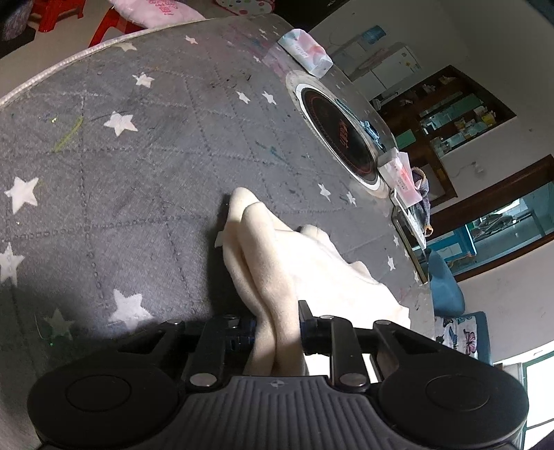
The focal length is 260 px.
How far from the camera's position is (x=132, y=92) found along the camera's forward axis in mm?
160

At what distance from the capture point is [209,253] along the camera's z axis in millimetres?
163

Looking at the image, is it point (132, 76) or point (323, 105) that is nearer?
point (132, 76)

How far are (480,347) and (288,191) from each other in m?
1.831

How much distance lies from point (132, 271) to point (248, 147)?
0.527 feet

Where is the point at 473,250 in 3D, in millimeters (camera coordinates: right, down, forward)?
(2678, 92, 2795)

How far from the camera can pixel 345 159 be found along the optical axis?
16.00 inches

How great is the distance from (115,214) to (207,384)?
0.115 meters

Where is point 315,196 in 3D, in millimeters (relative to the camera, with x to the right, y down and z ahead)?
(41, -53, 282)

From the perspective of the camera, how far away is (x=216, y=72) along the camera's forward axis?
24.8 cm

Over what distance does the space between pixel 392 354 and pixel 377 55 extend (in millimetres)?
4909

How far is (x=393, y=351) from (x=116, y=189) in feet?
0.529

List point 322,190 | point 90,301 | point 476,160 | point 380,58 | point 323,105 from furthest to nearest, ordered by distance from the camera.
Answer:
point 380,58 → point 476,160 → point 323,105 → point 322,190 → point 90,301

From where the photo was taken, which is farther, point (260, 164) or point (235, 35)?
point (235, 35)

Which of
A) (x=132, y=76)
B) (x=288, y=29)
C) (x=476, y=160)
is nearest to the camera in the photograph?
(x=132, y=76)

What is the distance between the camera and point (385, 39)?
3081 millimetres

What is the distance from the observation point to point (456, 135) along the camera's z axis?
2631 mm

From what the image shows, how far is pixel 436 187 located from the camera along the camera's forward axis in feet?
8.019

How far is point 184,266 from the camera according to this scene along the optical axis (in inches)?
5.80

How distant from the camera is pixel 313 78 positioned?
0.499 meters

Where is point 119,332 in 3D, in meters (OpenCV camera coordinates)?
(-0.080, 0.045, 0.106)

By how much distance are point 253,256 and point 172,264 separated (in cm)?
5.1

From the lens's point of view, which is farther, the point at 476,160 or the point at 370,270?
the point at 476,160
